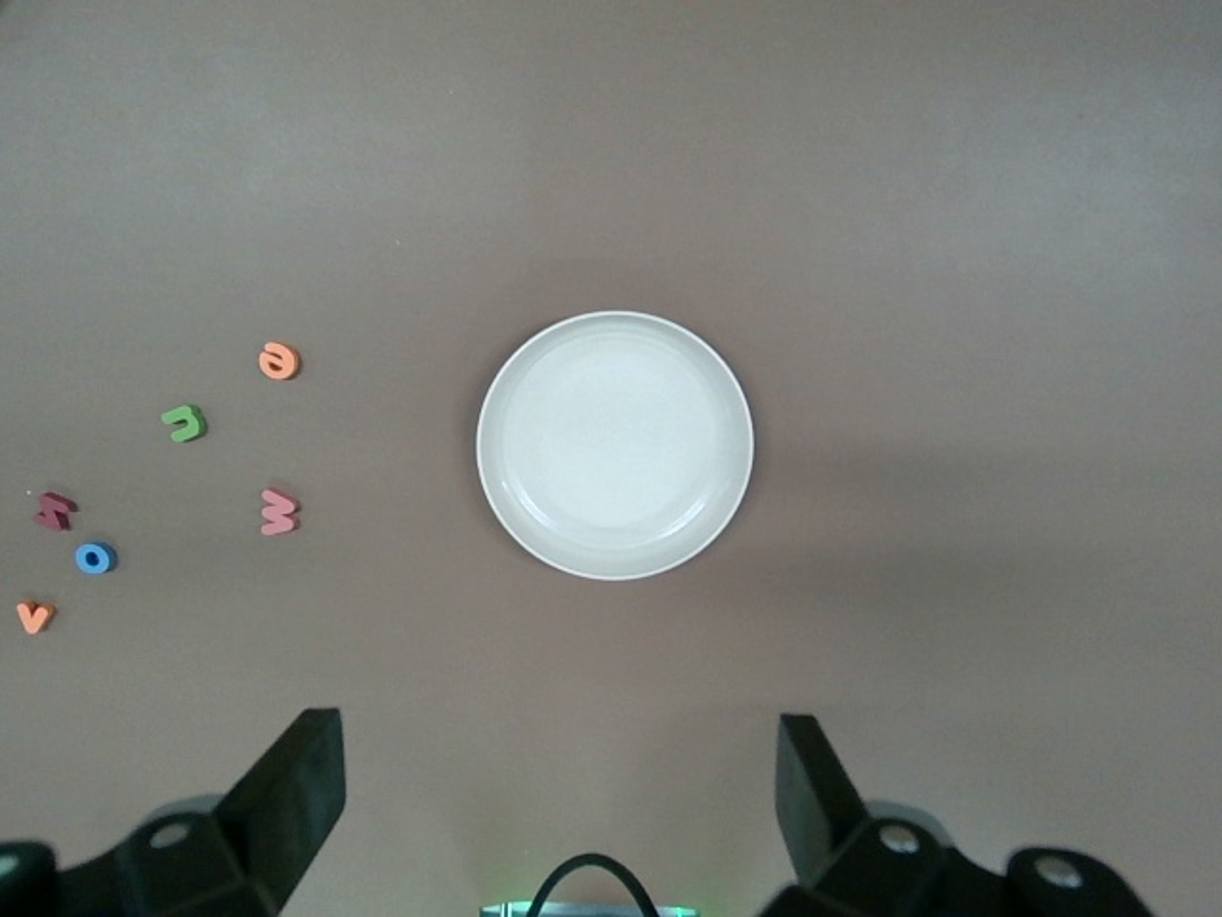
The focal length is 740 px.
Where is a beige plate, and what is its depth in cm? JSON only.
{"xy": [617, 444], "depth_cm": 55.1}
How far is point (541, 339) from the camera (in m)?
0.513
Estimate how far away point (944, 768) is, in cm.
62.8
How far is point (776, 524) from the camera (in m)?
0.572
